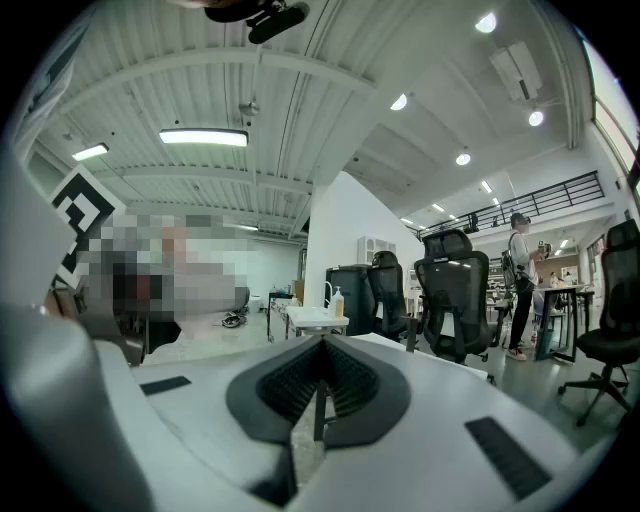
> the camera and the spot at [225, 213] more than 6.7 feet apart? True or false?
True.
> the camera and the spot at [395, 331] more than 8.7 feet apart? True or false?
False.
> the camera and the spot at [410, 312] more than 8.8 feet apart? True or false?
True.
> the camera and the spot at [358, 322] more than 2 feet apart? True or false?
True.
> the camera and the spot at [428, 259] more than 6 feet apart? True or false?
False.
> the camera and the spot at [309, 242] more than 3 feet apart? True or false?
True.
